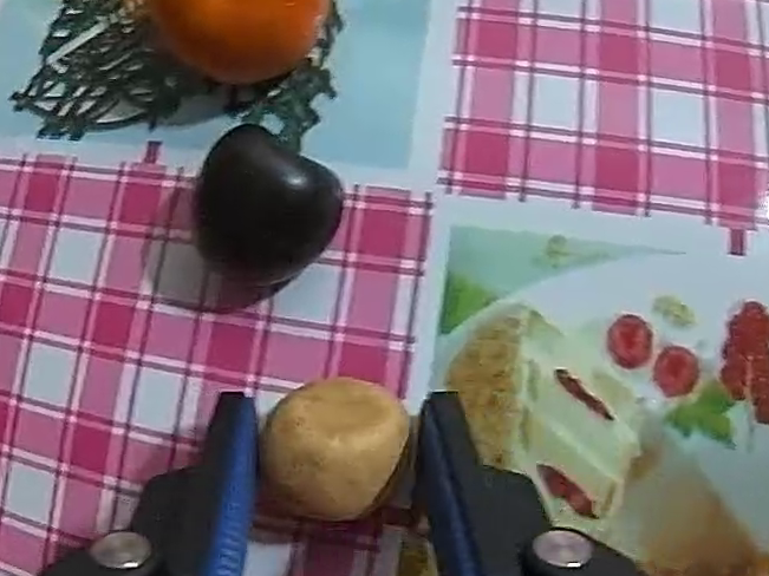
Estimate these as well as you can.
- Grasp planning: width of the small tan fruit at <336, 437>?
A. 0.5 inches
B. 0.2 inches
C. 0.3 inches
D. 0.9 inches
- D
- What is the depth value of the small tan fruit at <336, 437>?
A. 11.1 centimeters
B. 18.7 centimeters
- A
